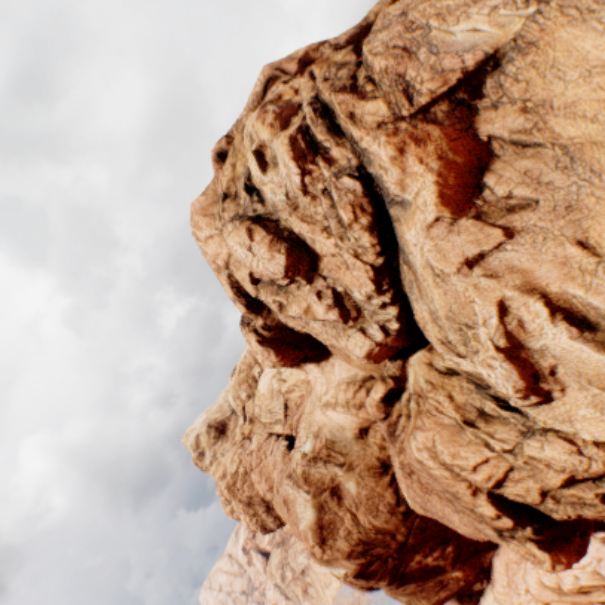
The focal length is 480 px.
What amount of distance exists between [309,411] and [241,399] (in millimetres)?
52531

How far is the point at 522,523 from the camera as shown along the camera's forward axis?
18.8 m

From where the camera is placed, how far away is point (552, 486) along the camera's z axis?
661 inches

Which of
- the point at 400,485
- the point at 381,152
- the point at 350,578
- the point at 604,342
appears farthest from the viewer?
the point at 350,578

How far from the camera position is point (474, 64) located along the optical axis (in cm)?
1818

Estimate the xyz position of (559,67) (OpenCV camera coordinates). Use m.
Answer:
(7.94, -7.33, 16.66)

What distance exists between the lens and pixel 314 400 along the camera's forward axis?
27324 mm

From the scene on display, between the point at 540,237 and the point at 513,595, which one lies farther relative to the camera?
the point at 513,595

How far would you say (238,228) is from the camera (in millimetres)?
20152

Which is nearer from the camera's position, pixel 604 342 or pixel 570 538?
pixel 604 342

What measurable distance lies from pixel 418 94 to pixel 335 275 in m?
7.10

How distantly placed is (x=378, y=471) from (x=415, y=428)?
8.81 metres

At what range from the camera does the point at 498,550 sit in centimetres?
3148

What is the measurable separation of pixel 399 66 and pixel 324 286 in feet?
28.6

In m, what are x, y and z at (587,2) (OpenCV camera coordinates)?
(8.47, -9.02, 16.22)

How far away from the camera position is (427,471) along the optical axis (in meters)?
20.1

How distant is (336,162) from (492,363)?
9.18 metres

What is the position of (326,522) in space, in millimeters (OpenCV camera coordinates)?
(1379, 13408, 28794)

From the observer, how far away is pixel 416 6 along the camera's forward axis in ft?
69.5

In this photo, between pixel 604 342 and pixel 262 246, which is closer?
pixel 604 342

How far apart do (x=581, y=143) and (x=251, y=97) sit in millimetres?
17782

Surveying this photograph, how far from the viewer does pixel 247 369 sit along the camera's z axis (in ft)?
253

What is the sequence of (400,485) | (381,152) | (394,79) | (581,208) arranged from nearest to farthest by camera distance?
(581,208) → (381,152) → (394,79) → (400,485)
